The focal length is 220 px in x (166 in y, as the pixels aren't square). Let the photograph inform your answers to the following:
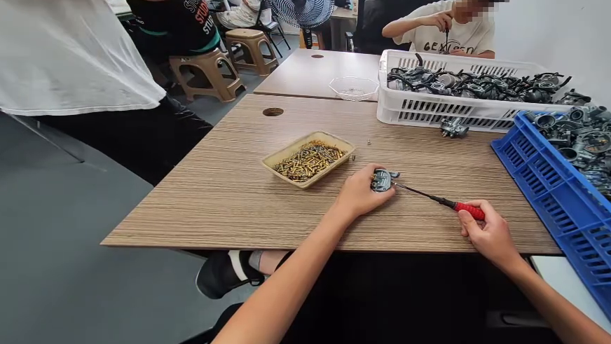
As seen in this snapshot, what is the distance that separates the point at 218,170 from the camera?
0.563 m

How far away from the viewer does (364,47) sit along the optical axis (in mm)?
1531

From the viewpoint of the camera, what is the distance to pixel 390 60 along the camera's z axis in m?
0.727

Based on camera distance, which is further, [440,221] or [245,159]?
[245,159]

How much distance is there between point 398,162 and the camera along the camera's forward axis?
0.523 metres

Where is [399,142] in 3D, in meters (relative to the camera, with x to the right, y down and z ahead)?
(0.271, -0.114, 0.599)

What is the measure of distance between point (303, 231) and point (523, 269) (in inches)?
13.79

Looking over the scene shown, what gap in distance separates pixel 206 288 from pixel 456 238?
19.44 inches

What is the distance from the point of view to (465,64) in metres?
0.691

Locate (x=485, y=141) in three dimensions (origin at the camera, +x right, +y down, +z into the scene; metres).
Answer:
(0.527, -0.114, 0.539)

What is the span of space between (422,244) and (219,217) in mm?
366

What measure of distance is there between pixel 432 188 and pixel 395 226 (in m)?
0.144

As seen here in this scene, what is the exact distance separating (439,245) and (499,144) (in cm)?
39.1

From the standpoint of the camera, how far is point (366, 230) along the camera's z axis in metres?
0.402

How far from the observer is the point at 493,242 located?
295 mm

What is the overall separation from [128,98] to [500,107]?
3.477 ft

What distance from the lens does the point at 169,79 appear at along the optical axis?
2.231 m

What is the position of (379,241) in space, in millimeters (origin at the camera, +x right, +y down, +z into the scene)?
(128, 161, 384)

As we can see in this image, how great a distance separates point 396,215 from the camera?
0.407m
